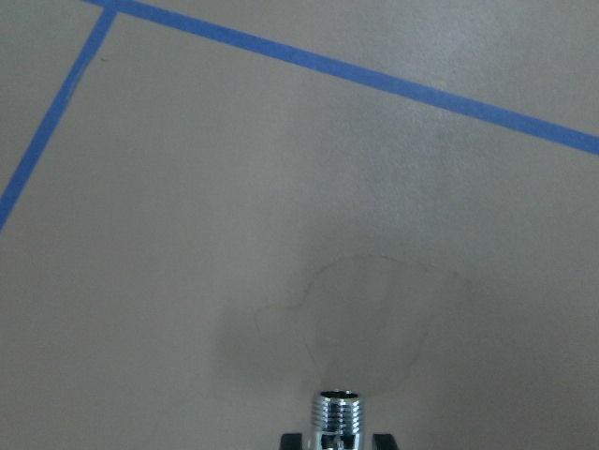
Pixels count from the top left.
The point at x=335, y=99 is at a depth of 251 millimeters.
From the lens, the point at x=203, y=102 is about 256 millimeters away.
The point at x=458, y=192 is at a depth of 233 millimeters.
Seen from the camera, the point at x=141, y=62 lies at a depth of 264 millimeters.
